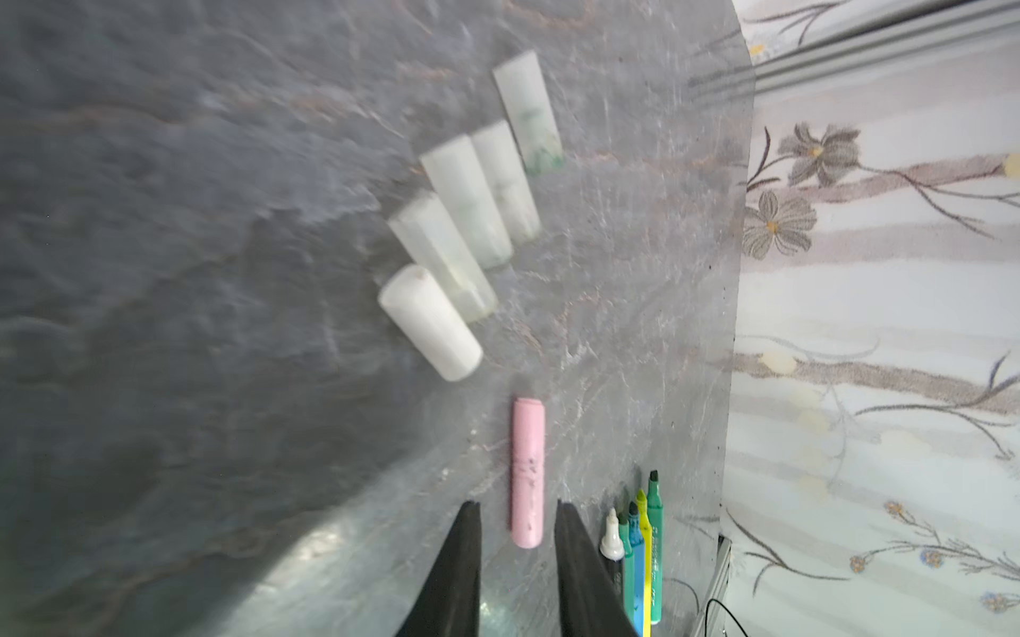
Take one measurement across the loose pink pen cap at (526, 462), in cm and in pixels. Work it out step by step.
Actual span: about 6.1 cm
Edges: (525, 548), (528, 397)
Span in pixels = sqrt((528 - 525)^2 + (548 - 397)^2) = 151 px
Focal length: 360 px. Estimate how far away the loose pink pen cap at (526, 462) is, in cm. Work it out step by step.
Depth = focal length * actual span / span in pixels = 360 * 6.1 / 151 = 14.5 cm
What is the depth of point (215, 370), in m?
0.07
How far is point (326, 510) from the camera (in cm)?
9.2
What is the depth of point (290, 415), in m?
0.08
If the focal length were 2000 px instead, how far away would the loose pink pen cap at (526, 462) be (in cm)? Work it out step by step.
Depth = focal length * actual span / span in pixels = 2000 * 6.1 / 151 = 80.8 cm
